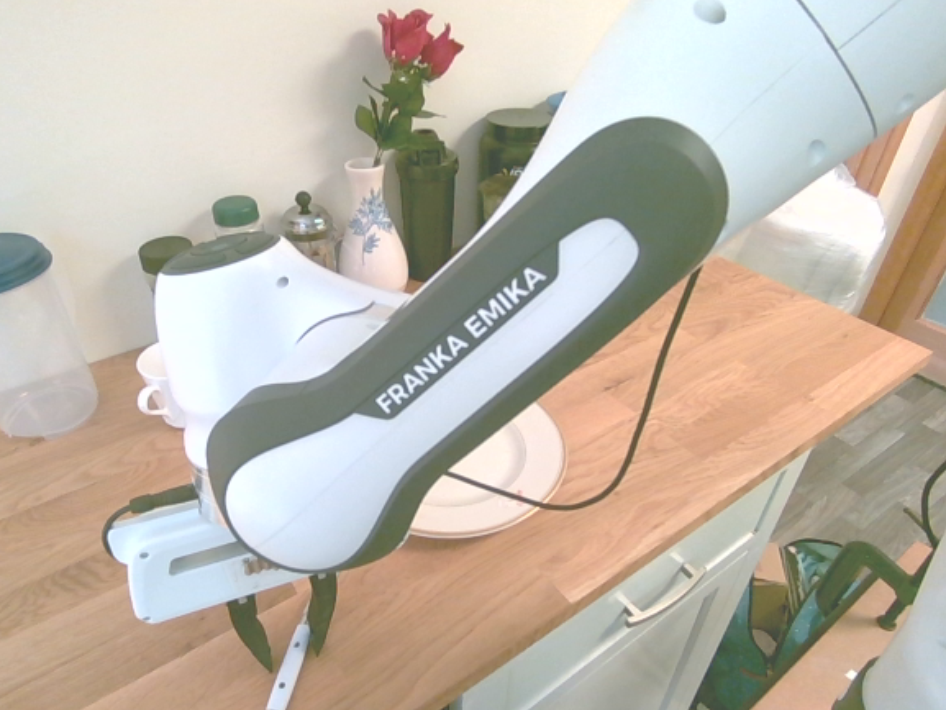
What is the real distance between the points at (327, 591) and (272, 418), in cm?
27.5
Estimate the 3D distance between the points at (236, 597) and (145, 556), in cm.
8.1
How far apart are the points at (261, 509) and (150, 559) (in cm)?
19.4
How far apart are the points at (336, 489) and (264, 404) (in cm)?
4.7
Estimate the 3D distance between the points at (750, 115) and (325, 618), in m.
0.447
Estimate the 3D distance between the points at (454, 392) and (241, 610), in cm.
31.8
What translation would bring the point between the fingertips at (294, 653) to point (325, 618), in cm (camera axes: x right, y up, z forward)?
2.9, 3.6, -2.0
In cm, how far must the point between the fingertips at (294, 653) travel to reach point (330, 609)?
6.0
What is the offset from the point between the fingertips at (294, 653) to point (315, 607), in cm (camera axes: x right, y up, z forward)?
2.3, 4.8, -2.9
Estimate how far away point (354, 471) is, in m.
0.261
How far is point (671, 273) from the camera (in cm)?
22.3
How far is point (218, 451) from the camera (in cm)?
28.2
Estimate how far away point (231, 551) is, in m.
0.441
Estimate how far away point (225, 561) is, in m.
0.440
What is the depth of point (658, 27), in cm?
22.7
